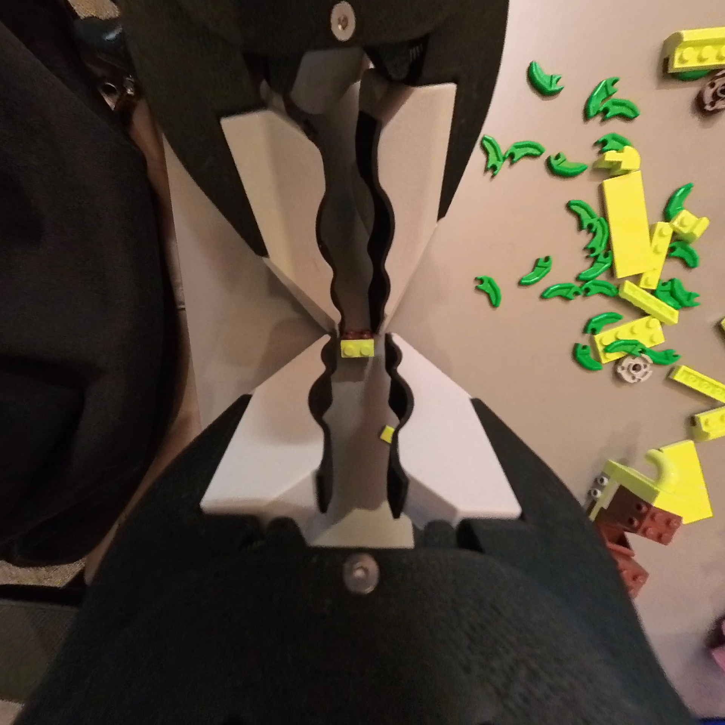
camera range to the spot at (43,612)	231 mm
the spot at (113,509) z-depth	207 mm
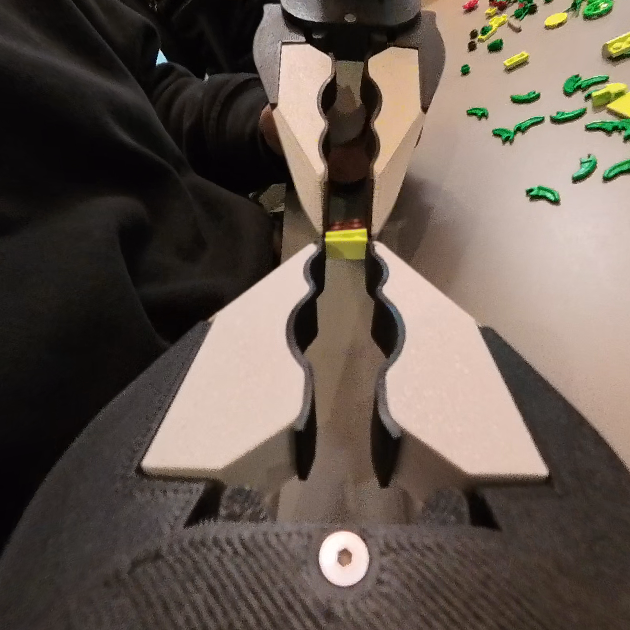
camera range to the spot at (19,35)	220 mm
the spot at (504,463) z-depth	65 mm
